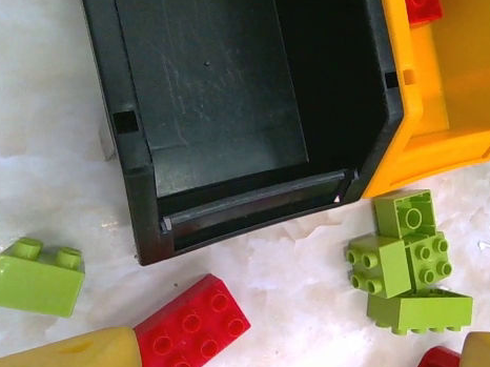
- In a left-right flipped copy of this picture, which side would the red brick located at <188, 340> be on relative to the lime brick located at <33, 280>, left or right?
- left
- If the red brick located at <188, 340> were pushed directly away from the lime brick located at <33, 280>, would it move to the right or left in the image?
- right
